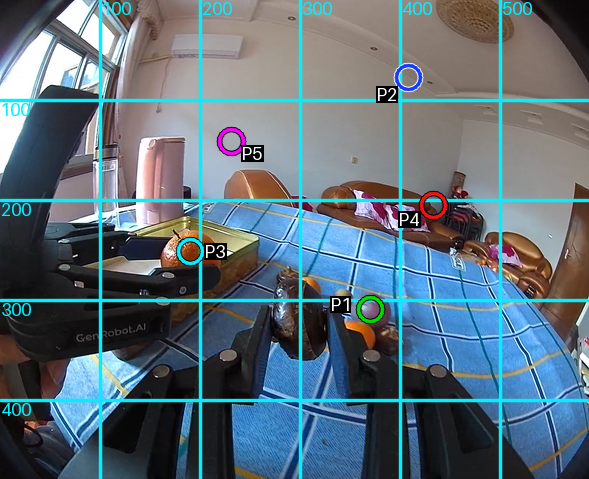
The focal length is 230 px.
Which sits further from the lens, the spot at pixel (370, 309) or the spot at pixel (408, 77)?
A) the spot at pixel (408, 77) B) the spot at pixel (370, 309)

A

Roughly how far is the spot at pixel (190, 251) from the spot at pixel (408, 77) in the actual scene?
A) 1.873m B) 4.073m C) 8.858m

B

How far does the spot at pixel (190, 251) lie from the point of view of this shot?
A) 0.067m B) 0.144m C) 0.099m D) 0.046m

B

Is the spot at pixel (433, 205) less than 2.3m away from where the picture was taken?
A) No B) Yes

A

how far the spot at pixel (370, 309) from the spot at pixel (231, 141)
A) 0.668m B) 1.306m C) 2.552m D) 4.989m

C

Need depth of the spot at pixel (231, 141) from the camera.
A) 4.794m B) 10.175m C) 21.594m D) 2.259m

D

